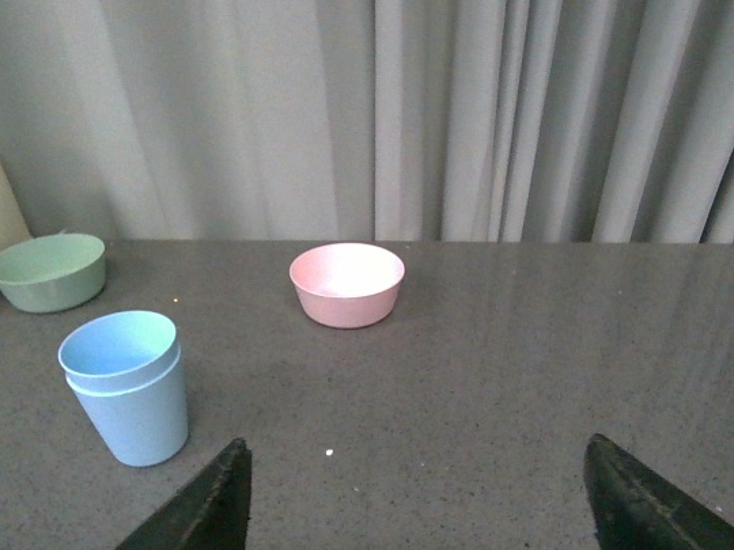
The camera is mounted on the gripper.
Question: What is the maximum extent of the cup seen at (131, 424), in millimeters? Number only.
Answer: 117

